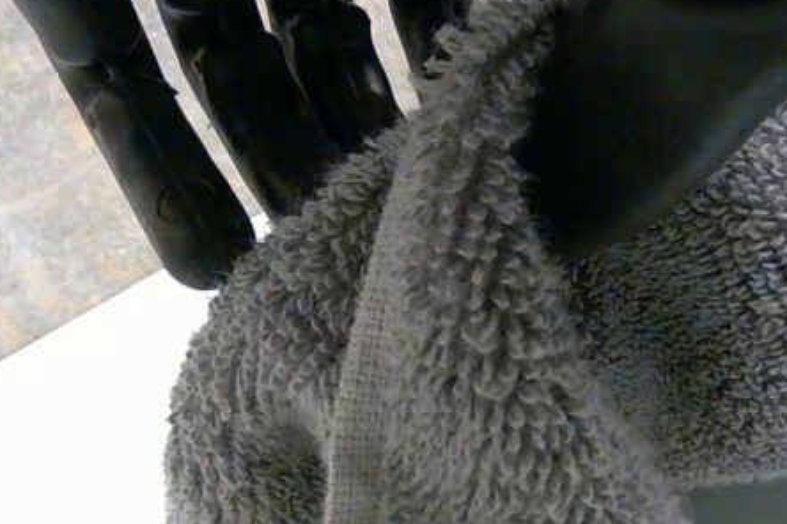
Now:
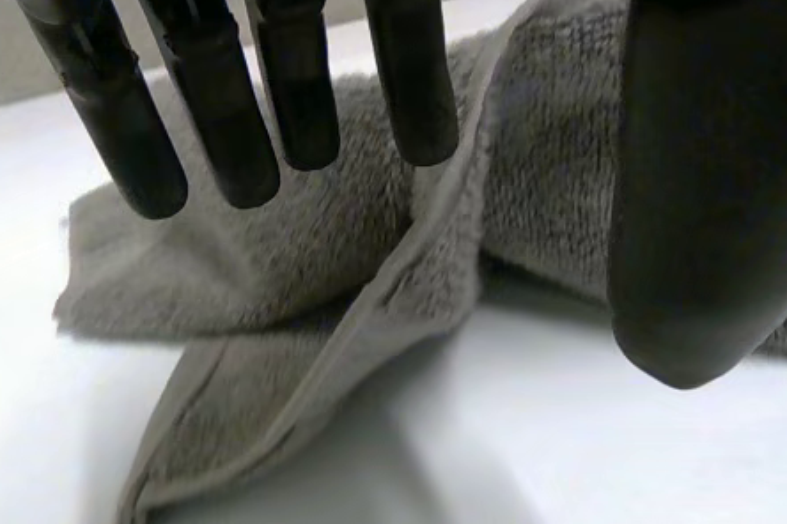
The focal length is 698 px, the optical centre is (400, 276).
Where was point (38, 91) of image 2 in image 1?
[130, 281]
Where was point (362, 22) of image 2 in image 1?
hidden
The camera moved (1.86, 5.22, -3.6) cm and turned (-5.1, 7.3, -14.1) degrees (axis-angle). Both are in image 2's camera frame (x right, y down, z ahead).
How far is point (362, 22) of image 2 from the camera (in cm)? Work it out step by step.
Match in image 1: hidden, so can't triangulate
Depth by eye ≈ 73.9 cm
